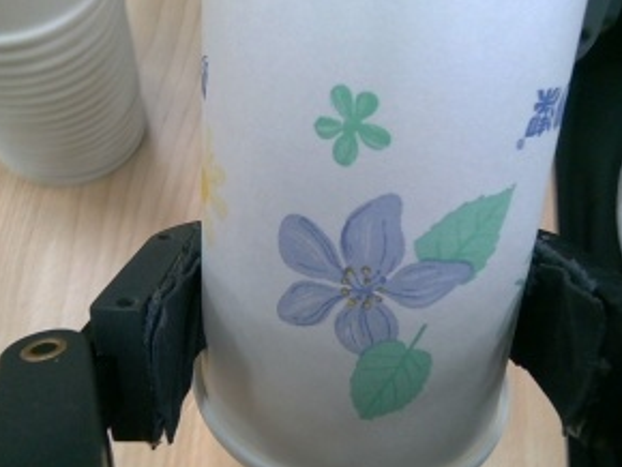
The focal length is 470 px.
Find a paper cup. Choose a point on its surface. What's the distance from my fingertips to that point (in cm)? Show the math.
Where the fingertips would meet: at (344, 279), depth ≈ 11.4 cm
Paper cup: at (384, 95), depth ≈ 5.8 cm
Forward = object depth − fingertip depth = 5.8 − 11.4 = -5.6 cm
Right of the fingertips ≈ 0.0 cm
Down from the fingertips ≈ -2.7 cm
Straight-line distance = √(forward² + right² + down²) = √((-5.6)² + 0.0² + (-2.7)²) = 6.2 cm
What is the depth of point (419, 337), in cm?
7.2
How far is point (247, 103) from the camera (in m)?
0.06
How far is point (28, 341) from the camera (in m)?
0.07
